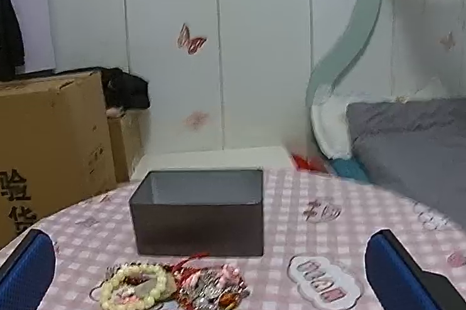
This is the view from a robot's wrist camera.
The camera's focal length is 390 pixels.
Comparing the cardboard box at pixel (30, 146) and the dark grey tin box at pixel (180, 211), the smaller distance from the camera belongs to the dark grey tin box.
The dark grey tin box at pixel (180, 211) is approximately 13.8 centimeters in width.
